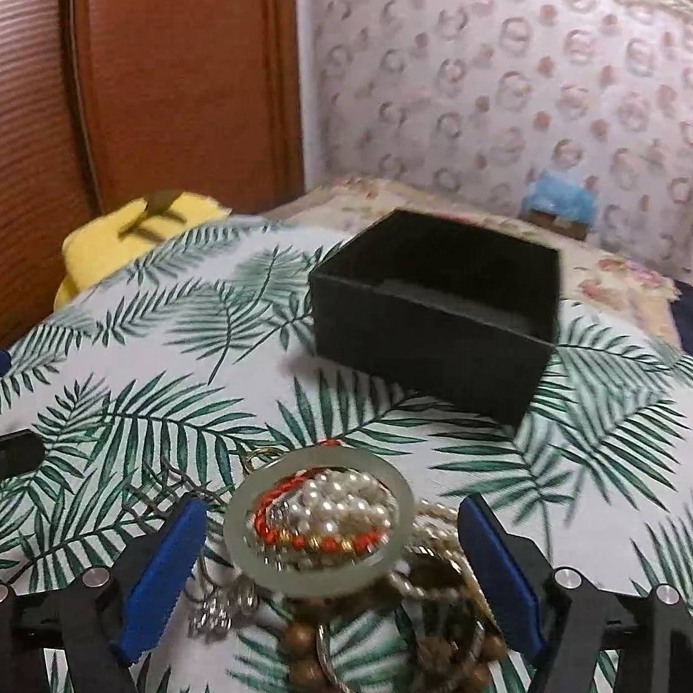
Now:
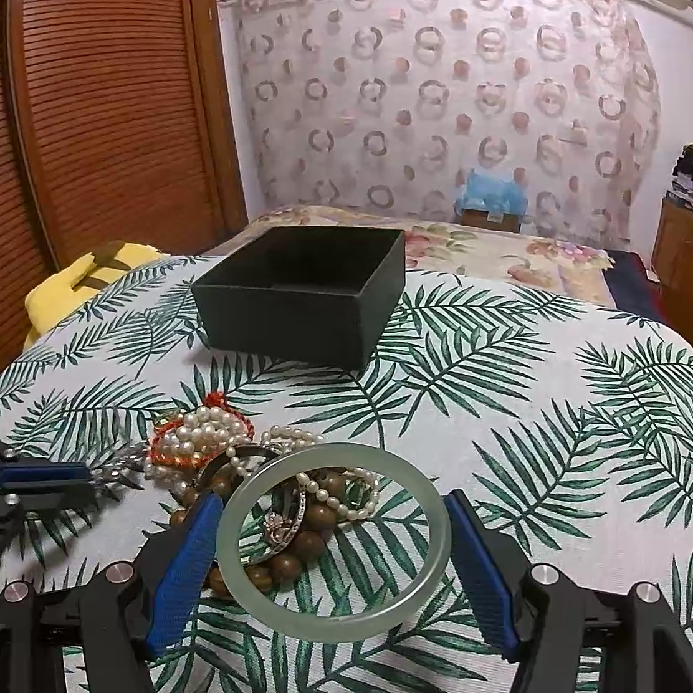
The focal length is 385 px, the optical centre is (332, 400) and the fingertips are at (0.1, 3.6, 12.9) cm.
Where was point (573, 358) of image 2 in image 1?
out of view
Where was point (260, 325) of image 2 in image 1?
[402, 347]
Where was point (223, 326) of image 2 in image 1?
[346, 335]
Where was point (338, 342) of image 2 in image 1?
[506, 390]
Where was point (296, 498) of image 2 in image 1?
[463, 617]
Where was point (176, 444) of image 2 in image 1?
[306, 521]
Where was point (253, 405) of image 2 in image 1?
[387, 458]
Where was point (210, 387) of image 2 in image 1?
[321, 418]
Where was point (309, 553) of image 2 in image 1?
[470, 685]
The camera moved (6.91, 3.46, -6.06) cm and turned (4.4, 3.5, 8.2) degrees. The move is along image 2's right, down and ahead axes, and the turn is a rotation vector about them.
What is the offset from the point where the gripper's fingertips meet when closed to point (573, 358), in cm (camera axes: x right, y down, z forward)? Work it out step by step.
In image 1: out of view, so can't triangulate
Estimated depth ~ 24.4 cm
Right of the camera ~ 18.0 cm
Down from the camera ~ -3.1 cm
From the fingertips = (right, down, depth) - fingertips = (18.0, -3.1, 24.4) - (0.1, 3.6, 12.9) = (17.9, -6.7, 11.5) cm
If I closed now, would that point be between the fingertips? no
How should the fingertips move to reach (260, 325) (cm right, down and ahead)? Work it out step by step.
In image 1: (402, 347)
Lens distortion: small
With the camera's turn undone = (402, 347) rotated by (-4.4, -3.5, -8.2) degrees = (372, 370)
Parallax in x = 372 - 260 = 112 px
Pixels from centre = 372 - 332 = 40 px
Depth = (focal length * move right - pixels from centre * move ahead) / parallax = (385 * 6.91 - 40 * (-6.06)) / 112 = (2660.35 - (-242.4)) / 112 = 2902.75 / 112 = 25.9 cm
Right of the camera = (x - centre x) * depth / focal length = (260 - 332) * 25.9 / 385 = -4.8 cm
Down from the camera = (y - centre y) * depth / focal length = (325 - 400) * 25.9 / 385 = -5.0 cm
From the fingertips = (right, down, depth) - fingertips = (-4.8, -5.0, 25.9) - (0.1, 3.6, 12.9) = (-4.9, -8.6, 13.0) cm
If I closed now, would that point be between the fingertips? no
